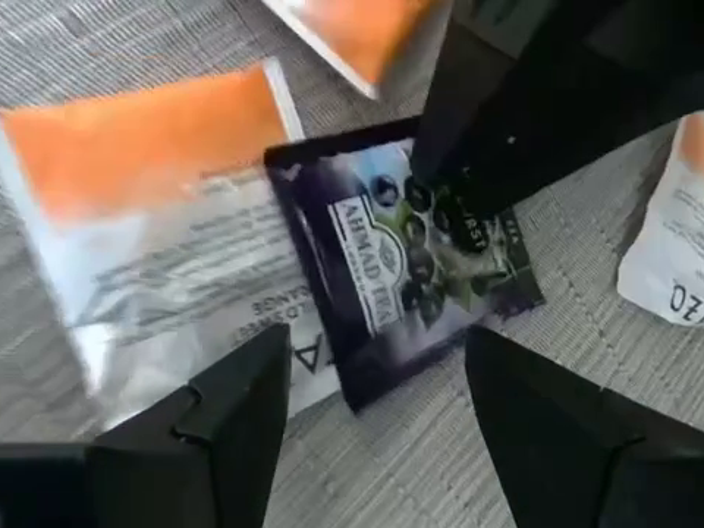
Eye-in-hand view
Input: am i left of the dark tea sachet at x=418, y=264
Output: Yes.
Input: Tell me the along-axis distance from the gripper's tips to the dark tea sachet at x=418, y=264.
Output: It's 2.9 centimeters.
